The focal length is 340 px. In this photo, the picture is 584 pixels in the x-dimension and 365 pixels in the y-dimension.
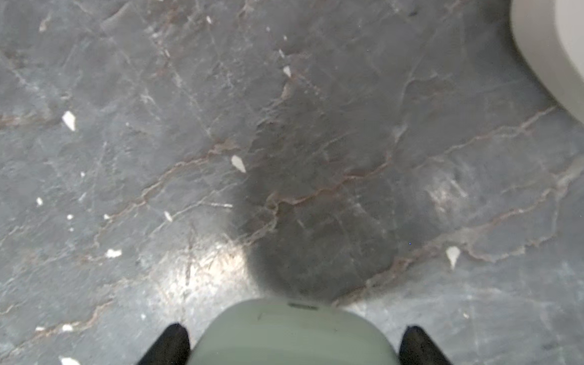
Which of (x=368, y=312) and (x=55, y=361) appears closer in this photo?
(x=368, y=312)

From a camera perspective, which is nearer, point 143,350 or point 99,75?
point 99,75

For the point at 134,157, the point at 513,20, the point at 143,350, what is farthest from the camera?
the point at 143,350

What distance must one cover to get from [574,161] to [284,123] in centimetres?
9.2

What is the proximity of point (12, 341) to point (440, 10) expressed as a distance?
200 mm

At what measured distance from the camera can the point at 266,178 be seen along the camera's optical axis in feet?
0.378

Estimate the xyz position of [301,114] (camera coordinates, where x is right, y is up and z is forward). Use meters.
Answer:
(0.003, 0.021, 0.107)

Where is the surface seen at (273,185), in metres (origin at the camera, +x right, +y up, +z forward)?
(-0.007, -0.001, 0.116)

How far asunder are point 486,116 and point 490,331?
0.245ft

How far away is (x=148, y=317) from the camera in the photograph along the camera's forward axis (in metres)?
0.137

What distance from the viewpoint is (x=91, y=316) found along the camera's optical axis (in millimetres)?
139

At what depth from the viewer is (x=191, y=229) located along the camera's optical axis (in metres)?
0.123

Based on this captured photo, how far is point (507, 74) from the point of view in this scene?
98 mm

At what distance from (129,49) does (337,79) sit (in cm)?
6.7

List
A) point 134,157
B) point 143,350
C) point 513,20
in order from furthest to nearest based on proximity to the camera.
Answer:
point 143,350, point 134,157, point 513,20

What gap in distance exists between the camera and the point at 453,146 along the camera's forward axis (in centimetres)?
10.6

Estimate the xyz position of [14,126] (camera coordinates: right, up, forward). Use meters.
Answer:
(-0.096, 0.019, 0.117)

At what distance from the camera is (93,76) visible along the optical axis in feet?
0.356

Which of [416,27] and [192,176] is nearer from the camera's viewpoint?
[416,27]

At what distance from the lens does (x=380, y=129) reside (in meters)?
0.106

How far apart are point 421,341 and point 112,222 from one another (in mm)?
108

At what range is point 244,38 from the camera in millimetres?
101
